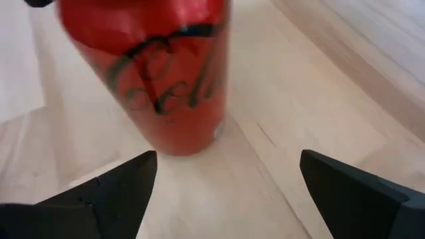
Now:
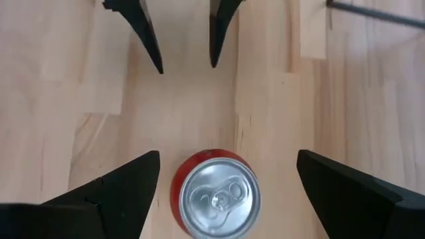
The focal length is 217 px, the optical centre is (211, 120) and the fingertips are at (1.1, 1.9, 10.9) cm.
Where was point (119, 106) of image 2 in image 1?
[41, 99]
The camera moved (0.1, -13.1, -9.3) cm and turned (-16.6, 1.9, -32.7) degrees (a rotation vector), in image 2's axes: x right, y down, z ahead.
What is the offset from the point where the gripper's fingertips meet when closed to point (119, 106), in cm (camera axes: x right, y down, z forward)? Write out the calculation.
In image 1: (41, 99)
Lens distortion: small
With the camera's turn undone = (41, 99) rotated by (16.6, -1.9, 32.7) degrees = (68, -77)
Shift in y = -77 - 106 = -183 px
Pixels from centre = -77 - 120 = -197 px
Depth = (focal length × move down - pixels from centre × move ahead) / shift = (217 × (-13.1) - (-197) × (-9.3)) / (-183) = (-2842.7 - 1832.1) / (-183) = -4674.8 / (-183) = 25.5 cm
Right of the camera = (x - centre x) × depth / focal length = (119 - 211) × 25.5 / 217 = -10.8 cm
Down from the camera = (y - centre y) × depth / focal length = (106 - 120) × 25.5 / 217 = -1.6 cm
Offset = (right, down, depth) - fingertips = (-10.8, -1.6, 25.5) - (1.1, 1.9, 10.9) = (-11.9, -3.5, 14.6) cm
If I closed now, would that point be between the fingertips? no
